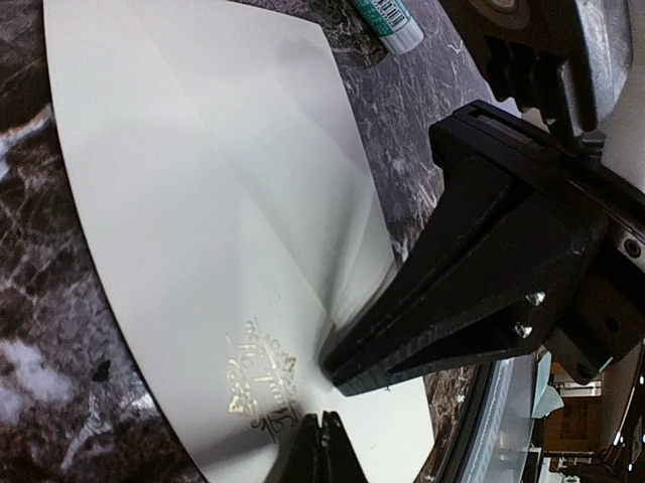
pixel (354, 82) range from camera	14.4 cm
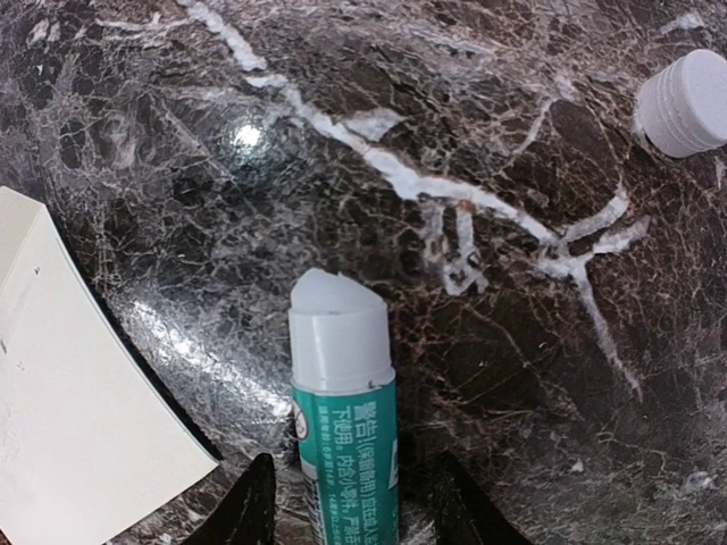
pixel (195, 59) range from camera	9.6 cm
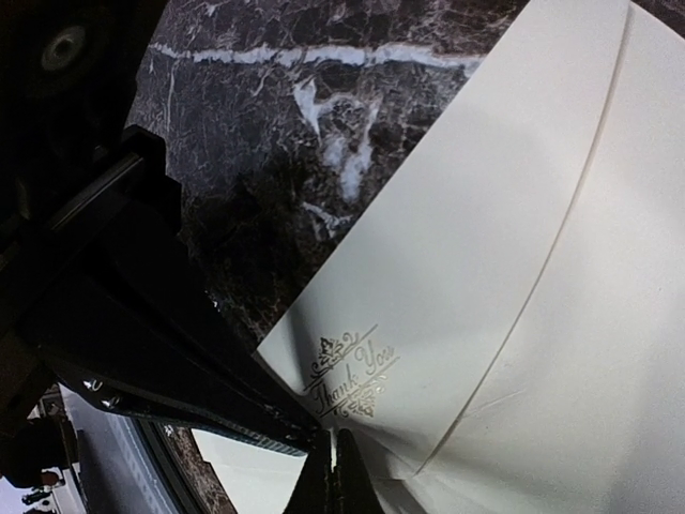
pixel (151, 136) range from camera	10.5 cm
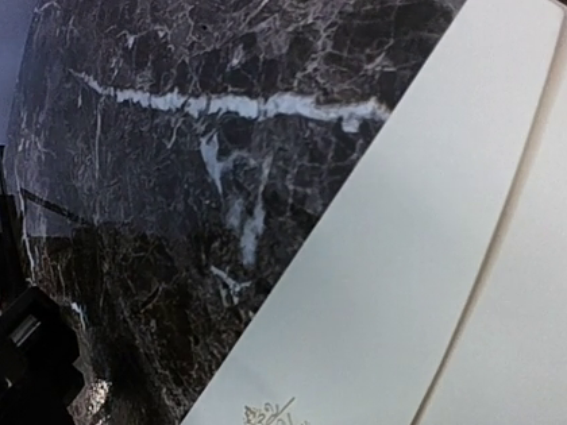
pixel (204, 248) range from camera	13.0 cm
